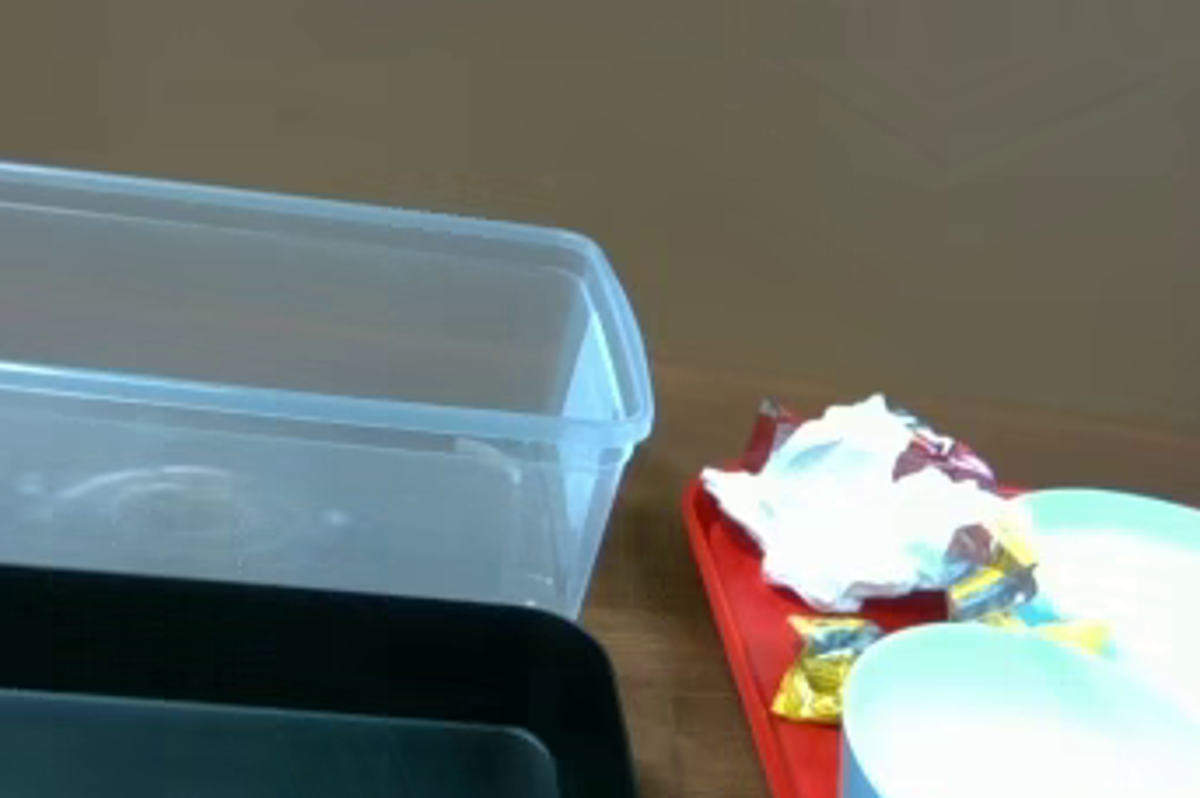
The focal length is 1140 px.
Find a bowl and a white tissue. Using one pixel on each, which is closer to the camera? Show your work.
Bowl: at (1009, 733), depth ≈ 34.8 cm
White tissue: at (855, 530), depth ≈ 42.2 cm
Comparison: 34.8 < 42.2
Closer: bowl
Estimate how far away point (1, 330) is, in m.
0.491
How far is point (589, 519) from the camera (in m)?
0.353
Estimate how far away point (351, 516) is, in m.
0.345
